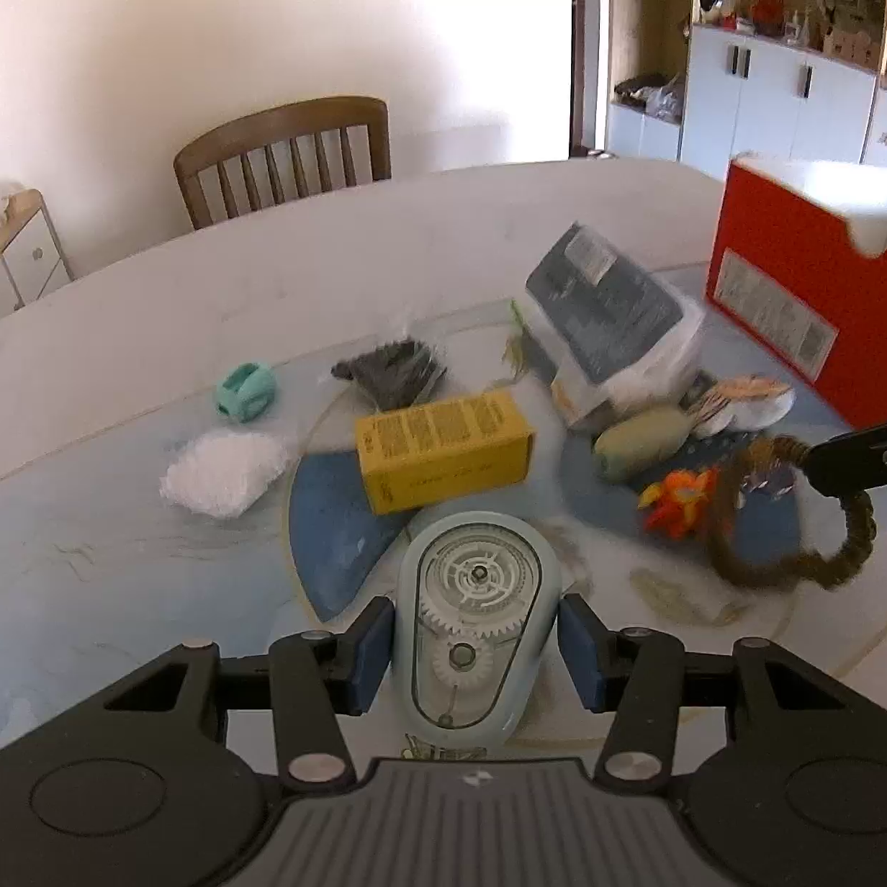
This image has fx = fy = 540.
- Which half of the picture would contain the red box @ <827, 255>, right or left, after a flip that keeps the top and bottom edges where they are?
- Left
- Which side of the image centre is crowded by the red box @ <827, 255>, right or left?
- Right
